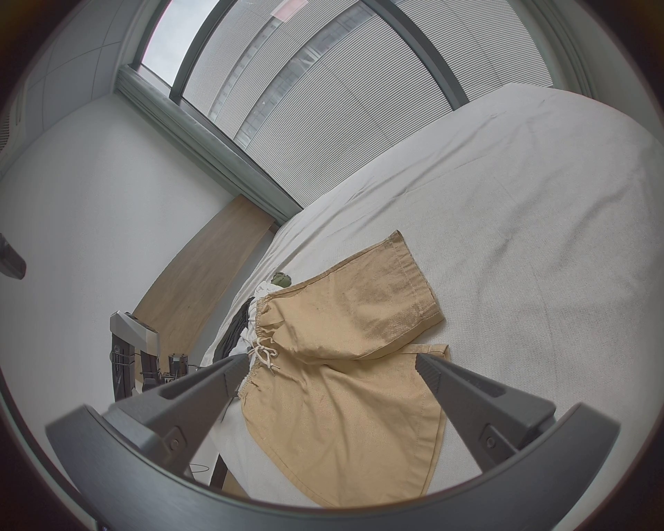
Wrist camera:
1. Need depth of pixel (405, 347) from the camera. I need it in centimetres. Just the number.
21.0
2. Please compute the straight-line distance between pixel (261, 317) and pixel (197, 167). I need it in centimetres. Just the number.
158.5
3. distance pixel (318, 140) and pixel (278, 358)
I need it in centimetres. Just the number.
130.3
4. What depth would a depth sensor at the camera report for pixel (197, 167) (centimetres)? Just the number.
121.3
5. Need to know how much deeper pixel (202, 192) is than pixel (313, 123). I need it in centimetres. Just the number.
19.4
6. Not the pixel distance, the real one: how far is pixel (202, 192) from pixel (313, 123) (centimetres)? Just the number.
102.3
